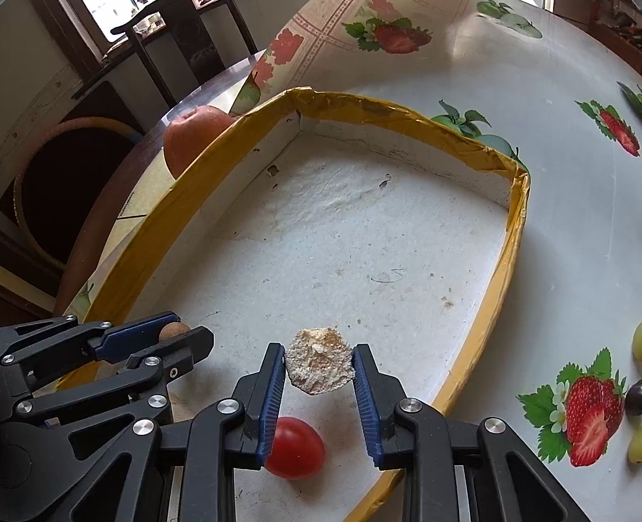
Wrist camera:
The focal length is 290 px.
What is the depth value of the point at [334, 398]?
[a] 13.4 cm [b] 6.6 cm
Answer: a
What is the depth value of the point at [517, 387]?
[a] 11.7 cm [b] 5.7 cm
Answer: a
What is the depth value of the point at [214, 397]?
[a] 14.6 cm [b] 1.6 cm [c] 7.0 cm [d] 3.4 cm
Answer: a
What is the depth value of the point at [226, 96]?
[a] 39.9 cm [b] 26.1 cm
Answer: a
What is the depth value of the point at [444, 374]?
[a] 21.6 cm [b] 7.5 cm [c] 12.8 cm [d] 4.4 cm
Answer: c
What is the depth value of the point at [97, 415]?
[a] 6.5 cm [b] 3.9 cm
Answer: a
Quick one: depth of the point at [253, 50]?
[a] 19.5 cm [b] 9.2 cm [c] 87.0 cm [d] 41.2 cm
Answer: c
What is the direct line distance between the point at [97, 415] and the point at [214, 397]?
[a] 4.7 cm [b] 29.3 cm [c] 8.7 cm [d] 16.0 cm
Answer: c
